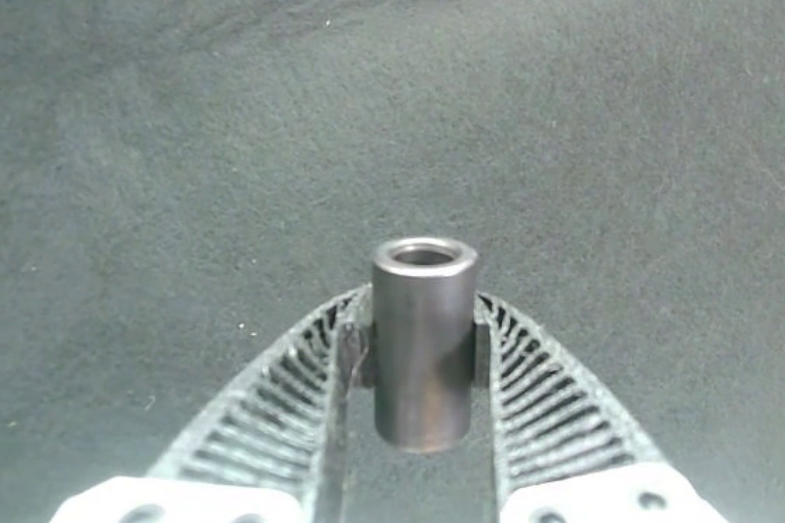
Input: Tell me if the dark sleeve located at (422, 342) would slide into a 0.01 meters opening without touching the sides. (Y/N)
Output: N.
